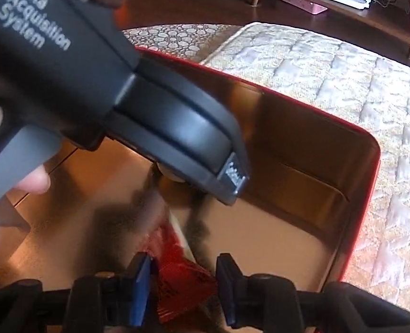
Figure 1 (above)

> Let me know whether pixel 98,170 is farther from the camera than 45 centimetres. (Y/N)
N
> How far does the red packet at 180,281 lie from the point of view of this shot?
13.4 centimetres
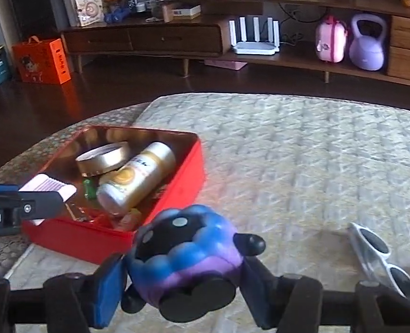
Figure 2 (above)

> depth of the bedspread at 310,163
46.8 centimetres
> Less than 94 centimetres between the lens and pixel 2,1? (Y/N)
N
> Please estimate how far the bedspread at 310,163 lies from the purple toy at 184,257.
38.6 centimetres
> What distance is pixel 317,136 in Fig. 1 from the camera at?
20.6 centimetres
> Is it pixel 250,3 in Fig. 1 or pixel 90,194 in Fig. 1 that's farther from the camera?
pixel 250,3 in Fig. 1
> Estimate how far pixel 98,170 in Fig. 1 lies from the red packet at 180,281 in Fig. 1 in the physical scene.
12.6 centimetres
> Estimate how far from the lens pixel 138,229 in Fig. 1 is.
20.6 centimetres
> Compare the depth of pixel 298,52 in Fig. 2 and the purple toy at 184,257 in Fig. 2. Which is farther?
pixel 298,52 in Fig. 2
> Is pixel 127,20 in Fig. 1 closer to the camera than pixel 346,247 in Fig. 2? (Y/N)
N
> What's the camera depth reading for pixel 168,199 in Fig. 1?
22.2 centimetres
